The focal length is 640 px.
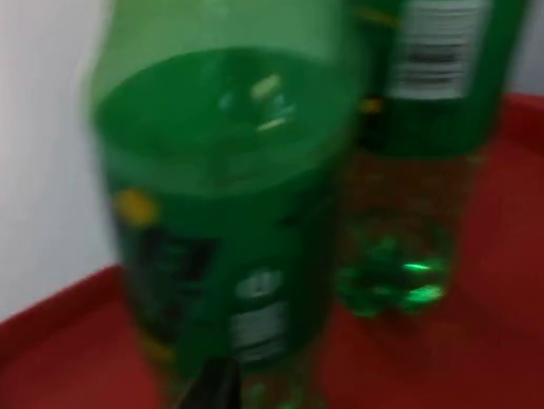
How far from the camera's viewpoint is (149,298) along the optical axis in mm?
156

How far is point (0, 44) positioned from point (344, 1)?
0.43m

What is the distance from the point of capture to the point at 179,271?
14.4 cm

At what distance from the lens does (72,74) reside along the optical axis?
1.669 ft

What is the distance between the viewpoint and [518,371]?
0.28 m

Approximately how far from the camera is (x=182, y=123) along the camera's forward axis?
0.13 meters

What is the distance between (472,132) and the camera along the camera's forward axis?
0.23 meters

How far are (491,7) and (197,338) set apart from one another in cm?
13.0

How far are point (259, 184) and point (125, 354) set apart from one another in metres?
0.18

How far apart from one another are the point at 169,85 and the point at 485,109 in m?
0.13

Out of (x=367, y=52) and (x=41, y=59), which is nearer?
(x=367, y=52)

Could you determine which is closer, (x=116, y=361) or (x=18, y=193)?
(x=116, y=361)

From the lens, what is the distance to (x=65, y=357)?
0.945 ft

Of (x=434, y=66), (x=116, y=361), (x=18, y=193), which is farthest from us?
(x=18, y=193)

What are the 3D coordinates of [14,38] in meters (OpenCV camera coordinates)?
(-0.224, -0.144, 0.567)

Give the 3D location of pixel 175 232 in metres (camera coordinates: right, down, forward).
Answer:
(-0.021, 0.006, 0.137)

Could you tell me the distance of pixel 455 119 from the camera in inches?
8.64

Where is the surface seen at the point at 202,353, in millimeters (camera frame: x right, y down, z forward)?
(-18, 38, 163)

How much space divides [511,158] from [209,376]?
1.083ft

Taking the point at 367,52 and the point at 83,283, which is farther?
the point at 83,283

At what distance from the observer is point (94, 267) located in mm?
336

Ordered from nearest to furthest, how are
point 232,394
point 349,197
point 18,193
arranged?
1. point 232,394
2. point 349,197
3. point 18,193

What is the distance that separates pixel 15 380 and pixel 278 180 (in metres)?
0.20
